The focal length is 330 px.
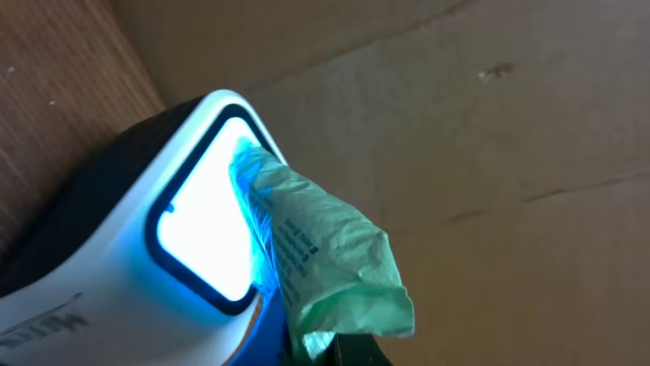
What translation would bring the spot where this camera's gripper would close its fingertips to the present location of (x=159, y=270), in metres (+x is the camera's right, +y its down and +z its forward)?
(-0.056, -0.004, 0.019)

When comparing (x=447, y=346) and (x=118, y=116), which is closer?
(x=118, y=116)

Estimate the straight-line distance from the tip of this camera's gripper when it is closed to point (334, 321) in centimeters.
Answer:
2.4

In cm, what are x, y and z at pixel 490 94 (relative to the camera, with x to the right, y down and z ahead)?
(11.3, -5.9, 21.9)

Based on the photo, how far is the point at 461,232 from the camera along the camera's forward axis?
10.31 inches

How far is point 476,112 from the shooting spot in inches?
8.87

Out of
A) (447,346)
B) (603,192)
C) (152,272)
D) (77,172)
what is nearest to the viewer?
(152,272)

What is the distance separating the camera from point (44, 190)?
0.149 m

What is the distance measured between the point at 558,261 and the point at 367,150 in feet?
0.573

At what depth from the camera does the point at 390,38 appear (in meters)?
0.217

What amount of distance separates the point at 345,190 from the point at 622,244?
209mm

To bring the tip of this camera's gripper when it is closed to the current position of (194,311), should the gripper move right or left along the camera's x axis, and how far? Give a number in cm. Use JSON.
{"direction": "left", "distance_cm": 4.9}

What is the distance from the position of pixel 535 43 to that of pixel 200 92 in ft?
0.768

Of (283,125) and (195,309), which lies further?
(283,125)

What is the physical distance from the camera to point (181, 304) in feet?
0.401

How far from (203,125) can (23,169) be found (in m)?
0.084

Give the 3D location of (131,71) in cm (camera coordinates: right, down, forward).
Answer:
(-12.8, -7.3, 21.9)

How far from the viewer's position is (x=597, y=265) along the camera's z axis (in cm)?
25.2

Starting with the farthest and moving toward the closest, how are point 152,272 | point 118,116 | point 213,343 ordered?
point 118,116 > point 213,343 > point 152,272

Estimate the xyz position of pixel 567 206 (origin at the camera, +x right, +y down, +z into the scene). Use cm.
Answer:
(18.0, 1.9, 23.9)

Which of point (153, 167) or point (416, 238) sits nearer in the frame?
point (153, 167)

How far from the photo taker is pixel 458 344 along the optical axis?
0.306 metres

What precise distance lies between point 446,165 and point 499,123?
1.76 inches

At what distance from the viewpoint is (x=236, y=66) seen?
24.3cm

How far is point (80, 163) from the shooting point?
169 millimetres

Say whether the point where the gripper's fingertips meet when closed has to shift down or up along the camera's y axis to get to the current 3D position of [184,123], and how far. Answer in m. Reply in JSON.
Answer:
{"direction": "up", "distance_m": 0.058}

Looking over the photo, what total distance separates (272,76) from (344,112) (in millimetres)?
59
